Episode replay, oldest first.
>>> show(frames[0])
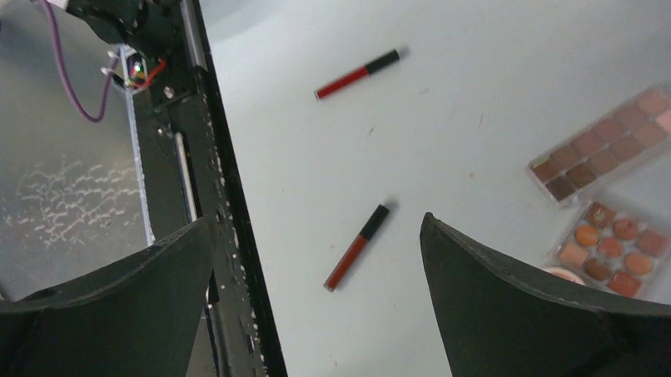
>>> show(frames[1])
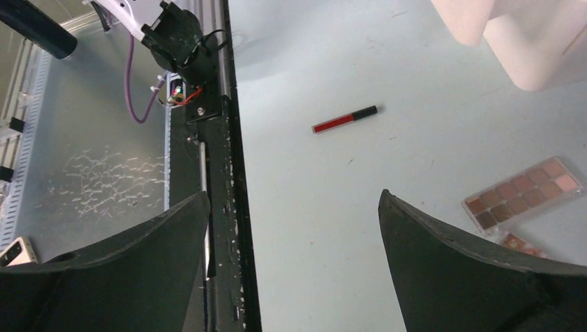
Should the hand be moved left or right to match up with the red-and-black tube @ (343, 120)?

Right.

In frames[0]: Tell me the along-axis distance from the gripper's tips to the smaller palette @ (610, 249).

6.7 cm.

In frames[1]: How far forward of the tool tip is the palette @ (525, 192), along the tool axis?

12.6 cm.

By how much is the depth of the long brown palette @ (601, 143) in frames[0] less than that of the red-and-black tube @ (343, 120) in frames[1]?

14.4 cm.

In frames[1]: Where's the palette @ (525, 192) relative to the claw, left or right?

Right.

